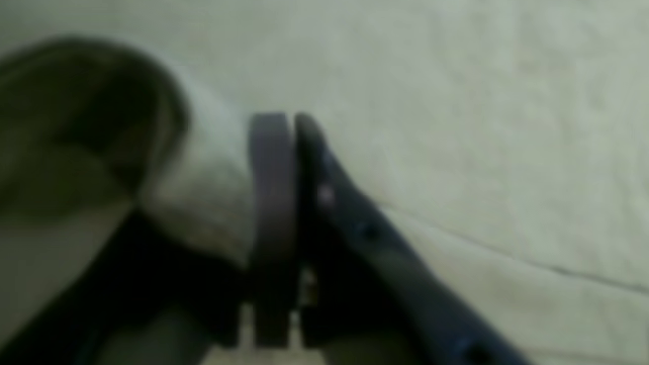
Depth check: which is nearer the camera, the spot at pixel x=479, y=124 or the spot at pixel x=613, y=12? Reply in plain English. That's the spot at pixel x=479, y=124.
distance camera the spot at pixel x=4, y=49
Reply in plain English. 129 mm from the camera.
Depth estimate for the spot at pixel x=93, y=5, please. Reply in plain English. It's roughly 141 mm from the lens.
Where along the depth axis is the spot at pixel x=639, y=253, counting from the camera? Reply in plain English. Maybe 291 mm.
